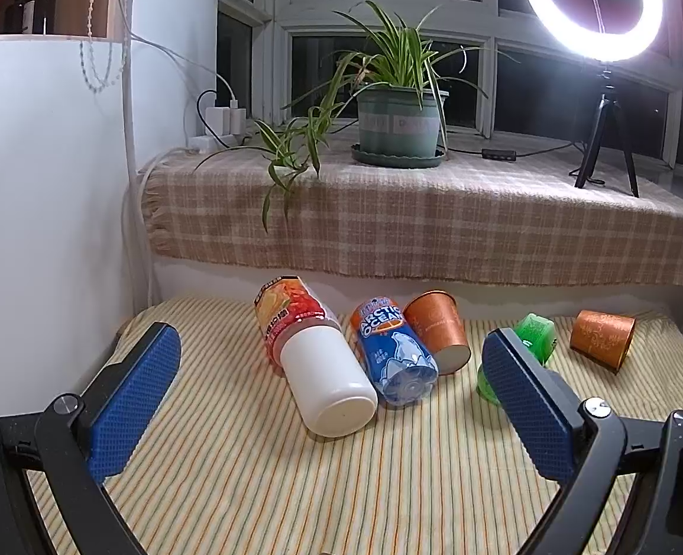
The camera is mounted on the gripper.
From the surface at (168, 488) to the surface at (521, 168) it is 679 mm.
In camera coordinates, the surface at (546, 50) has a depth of 912 mm.
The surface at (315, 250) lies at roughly 491 mm from the camera.
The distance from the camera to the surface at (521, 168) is 570 mm.
